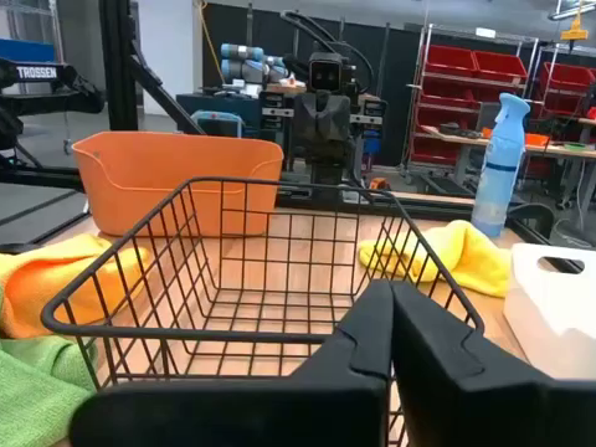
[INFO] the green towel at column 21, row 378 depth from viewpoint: 0.265 metres.
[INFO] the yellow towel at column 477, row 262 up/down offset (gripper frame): 0.173 metres down.
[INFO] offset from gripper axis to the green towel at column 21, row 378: 0.232 metres to the left, 0.132 metres down.
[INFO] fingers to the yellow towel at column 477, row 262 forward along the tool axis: 0.377 metres.
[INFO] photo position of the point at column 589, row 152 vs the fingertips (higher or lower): Higher.
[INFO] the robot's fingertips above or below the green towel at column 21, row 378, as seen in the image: Above.
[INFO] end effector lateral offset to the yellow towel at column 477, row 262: 0.149 metres to the right.
